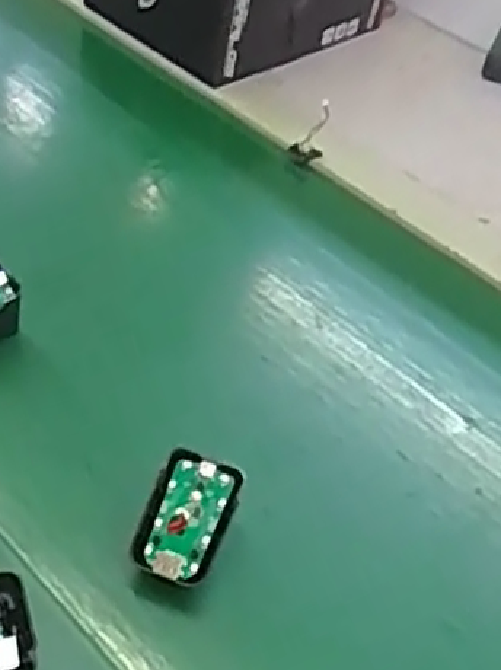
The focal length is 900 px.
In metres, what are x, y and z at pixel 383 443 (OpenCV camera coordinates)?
(0.081, 0.068, 0.557)

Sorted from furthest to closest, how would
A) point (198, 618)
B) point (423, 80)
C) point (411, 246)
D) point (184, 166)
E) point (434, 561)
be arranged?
point (423, 80), point (184, 166), point (411, 246), point (434, 561), point (198, 618)

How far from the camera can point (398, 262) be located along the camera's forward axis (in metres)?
0.706

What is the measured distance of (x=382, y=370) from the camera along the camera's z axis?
1.971 ft

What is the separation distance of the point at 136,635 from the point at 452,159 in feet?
1.742

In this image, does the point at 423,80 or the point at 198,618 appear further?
the point at 423,80

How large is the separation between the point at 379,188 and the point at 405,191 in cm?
2.4

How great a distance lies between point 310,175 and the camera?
2.523ft

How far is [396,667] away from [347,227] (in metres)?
0.385

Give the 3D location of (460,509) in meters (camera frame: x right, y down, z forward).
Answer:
(0.122, 0.103, 0.531)

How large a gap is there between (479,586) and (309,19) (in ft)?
1.891

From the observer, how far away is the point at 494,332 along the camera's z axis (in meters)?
0.653

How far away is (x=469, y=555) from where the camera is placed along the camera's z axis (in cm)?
50.9

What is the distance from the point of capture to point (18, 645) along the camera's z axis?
15.01 inches

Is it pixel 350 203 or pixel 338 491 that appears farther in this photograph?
pixel 350 203

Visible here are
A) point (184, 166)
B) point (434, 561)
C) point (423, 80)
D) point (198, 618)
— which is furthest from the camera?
point (423, 80)

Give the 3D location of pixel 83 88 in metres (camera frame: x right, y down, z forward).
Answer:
(-0.164, -0.238, 0.884)

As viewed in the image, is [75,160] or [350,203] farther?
[75,160]

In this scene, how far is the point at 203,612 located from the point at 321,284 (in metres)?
0.304

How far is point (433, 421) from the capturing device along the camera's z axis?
576mm

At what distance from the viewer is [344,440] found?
55.3cm

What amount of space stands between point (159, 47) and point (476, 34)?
32.3cm

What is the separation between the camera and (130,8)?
87.0 centimetres
